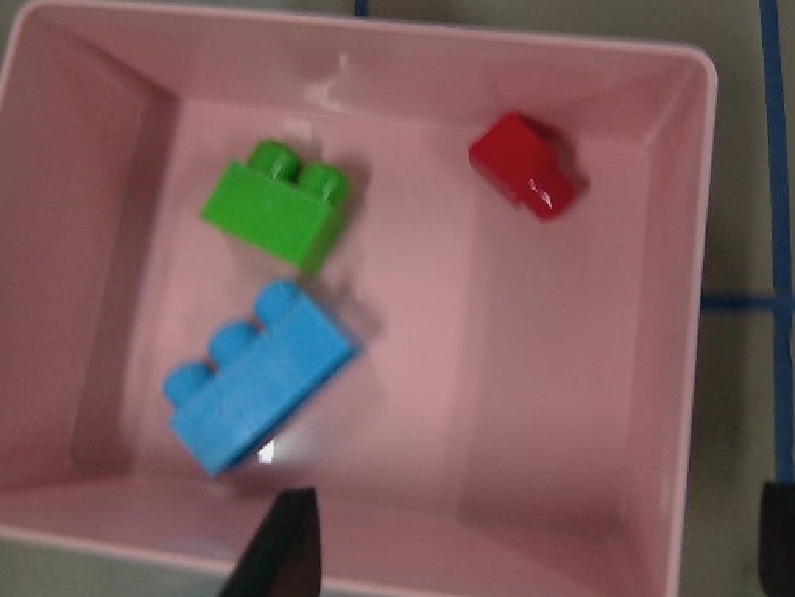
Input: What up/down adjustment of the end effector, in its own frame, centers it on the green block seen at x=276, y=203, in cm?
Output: Up by 5.7 cm.
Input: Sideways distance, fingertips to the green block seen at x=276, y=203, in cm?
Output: Left by 12.4 cm.
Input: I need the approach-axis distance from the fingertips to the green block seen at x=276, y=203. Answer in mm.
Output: 238 mm.
